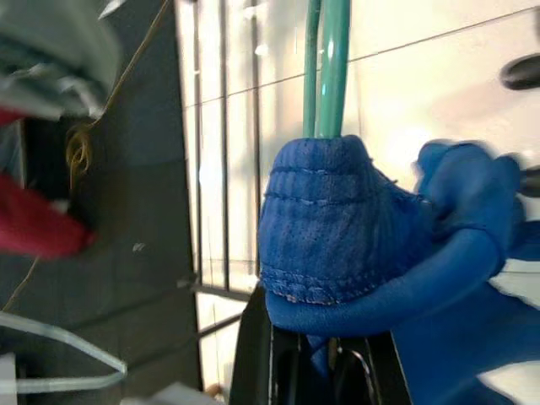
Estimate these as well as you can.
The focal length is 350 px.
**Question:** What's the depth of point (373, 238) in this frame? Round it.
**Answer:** ~0.07 m.

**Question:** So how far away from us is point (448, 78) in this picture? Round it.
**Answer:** ~0.74 m.

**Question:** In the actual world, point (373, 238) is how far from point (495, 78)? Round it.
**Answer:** ~0.79 m.

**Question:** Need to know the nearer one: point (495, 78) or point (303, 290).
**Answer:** Point (303, 290).

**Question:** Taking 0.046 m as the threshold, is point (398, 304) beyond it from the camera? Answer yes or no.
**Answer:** Yes.

